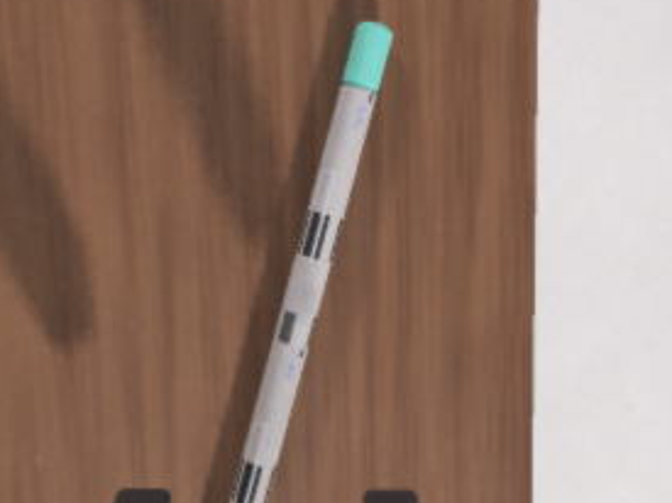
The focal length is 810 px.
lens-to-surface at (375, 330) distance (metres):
0.182
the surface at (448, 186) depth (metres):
0.182
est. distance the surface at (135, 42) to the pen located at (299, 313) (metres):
0.064
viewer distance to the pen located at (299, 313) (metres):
0.168
